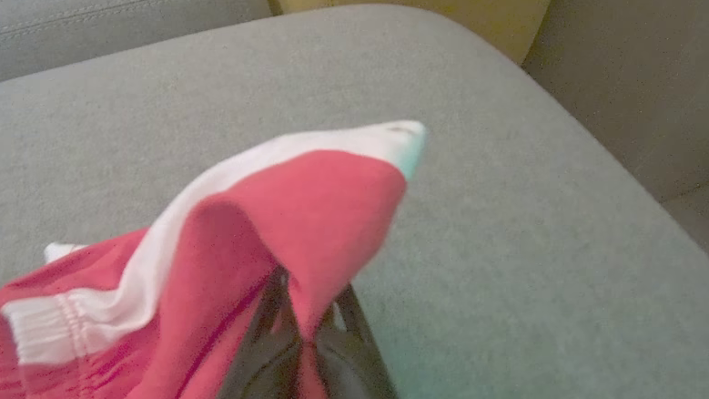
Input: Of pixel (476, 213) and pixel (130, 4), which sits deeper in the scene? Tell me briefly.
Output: Pixel (130, 4).
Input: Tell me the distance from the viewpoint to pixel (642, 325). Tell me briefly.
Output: Roughly 194 mm.
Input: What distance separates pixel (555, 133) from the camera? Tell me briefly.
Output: 273 mm or so.
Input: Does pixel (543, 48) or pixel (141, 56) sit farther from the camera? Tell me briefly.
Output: Pixel (543, 48) is the farther one.
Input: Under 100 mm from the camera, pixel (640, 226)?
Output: No.
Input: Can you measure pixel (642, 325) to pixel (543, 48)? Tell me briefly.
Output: Roughly 490 mm.
